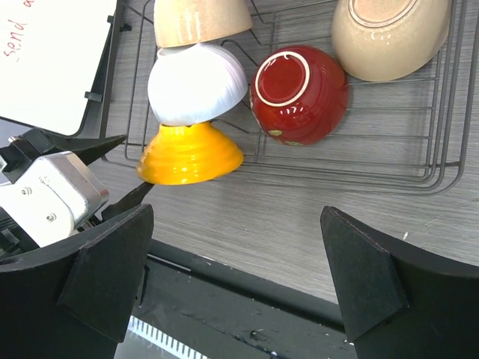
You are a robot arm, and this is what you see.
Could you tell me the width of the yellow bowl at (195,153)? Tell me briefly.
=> Somewhere near 2.4 inches.
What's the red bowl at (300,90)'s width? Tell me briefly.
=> 4.0 inches
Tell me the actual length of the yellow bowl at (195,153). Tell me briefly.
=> Roughly 4.3 inches.
